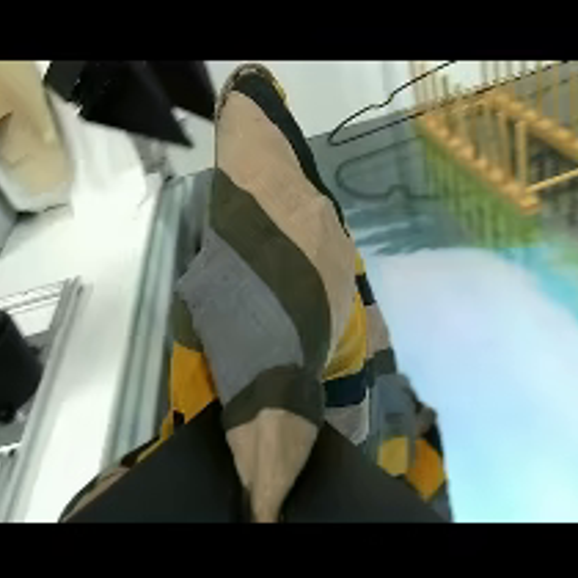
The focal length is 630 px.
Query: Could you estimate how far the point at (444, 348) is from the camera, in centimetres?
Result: 58.7 centimetres
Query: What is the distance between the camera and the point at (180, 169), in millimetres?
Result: 1108 millimetres
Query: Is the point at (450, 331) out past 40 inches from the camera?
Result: No
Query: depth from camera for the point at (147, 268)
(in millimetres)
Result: 855 millimetres
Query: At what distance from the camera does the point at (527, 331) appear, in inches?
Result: 22.9 inches
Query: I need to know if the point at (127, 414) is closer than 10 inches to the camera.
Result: No
